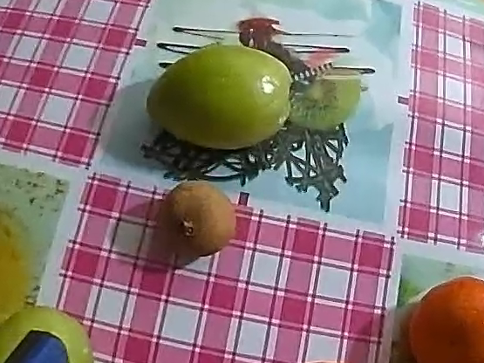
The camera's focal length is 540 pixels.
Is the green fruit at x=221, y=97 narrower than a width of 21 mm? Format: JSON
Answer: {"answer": false}
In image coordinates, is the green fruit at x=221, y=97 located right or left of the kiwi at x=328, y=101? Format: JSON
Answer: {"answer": "left"}
